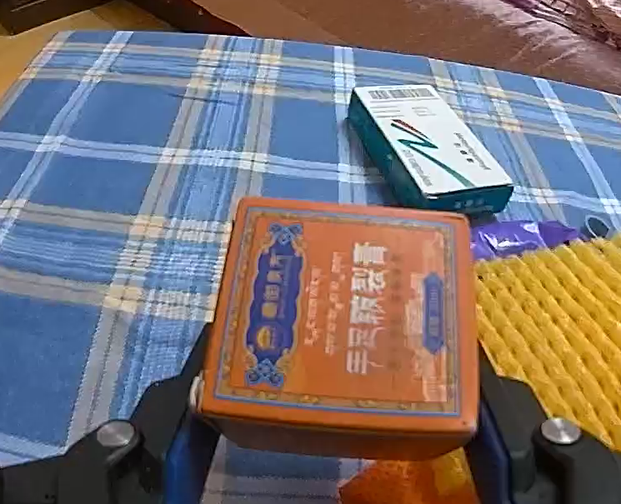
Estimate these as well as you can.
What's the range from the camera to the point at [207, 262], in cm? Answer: 19.6 cm
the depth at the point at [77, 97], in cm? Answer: 25.8 cm
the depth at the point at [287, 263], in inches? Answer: 3.6 in
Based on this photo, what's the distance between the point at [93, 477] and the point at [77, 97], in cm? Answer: 24.5 cm
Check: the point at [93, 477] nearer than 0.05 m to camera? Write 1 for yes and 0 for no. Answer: 0
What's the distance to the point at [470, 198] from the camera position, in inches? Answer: 8.5 in
